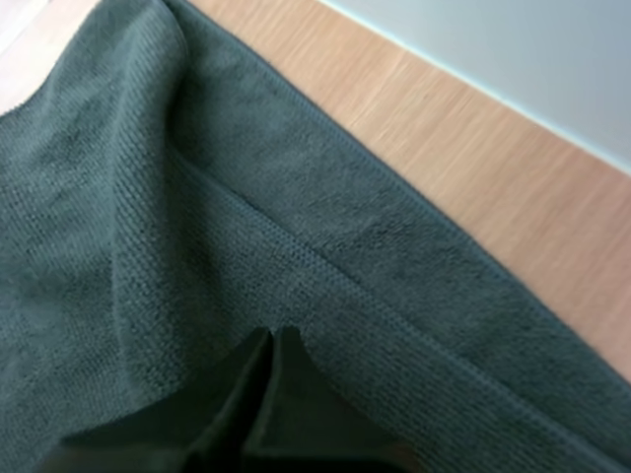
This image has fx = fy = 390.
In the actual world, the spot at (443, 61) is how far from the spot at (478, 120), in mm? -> 27
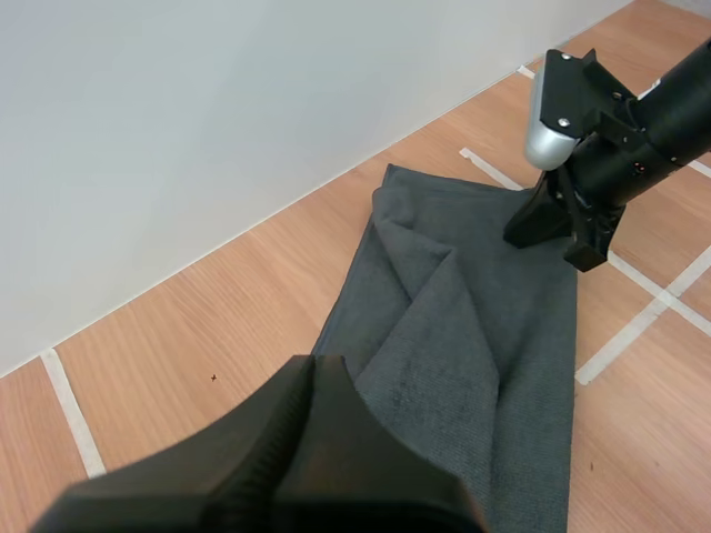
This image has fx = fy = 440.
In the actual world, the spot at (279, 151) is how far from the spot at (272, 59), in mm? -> 88
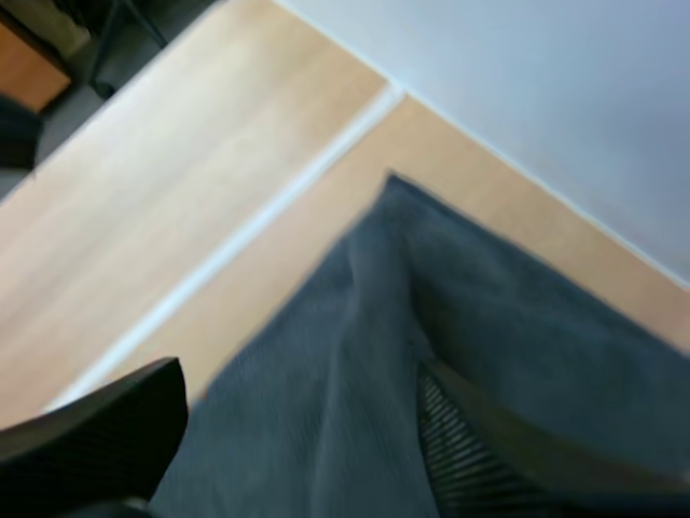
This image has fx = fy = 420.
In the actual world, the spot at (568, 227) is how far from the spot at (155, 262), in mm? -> 259
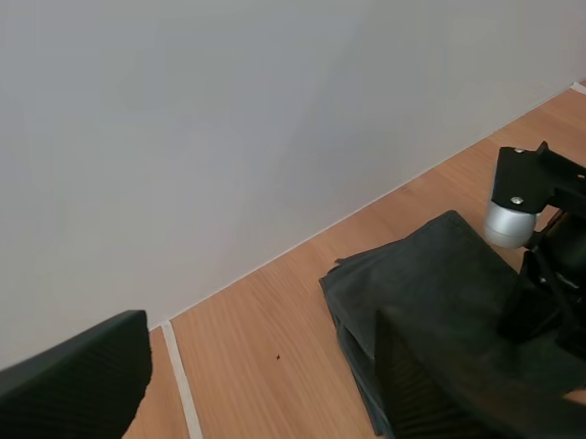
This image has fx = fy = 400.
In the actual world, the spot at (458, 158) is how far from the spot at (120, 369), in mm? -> 492
